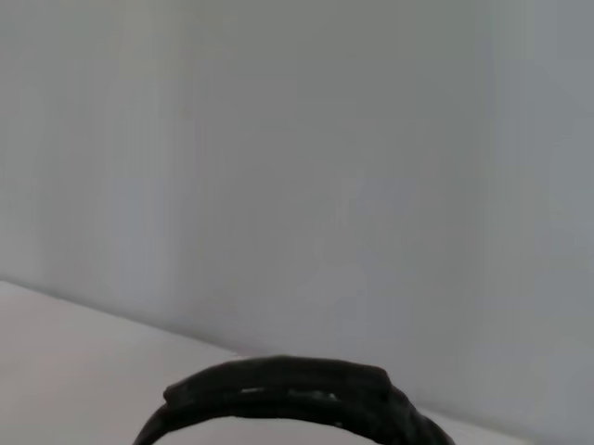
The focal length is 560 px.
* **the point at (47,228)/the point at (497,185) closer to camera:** the point at (497,185)
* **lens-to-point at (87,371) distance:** 48.7 centimetres
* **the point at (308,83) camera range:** 42.4 centimetres
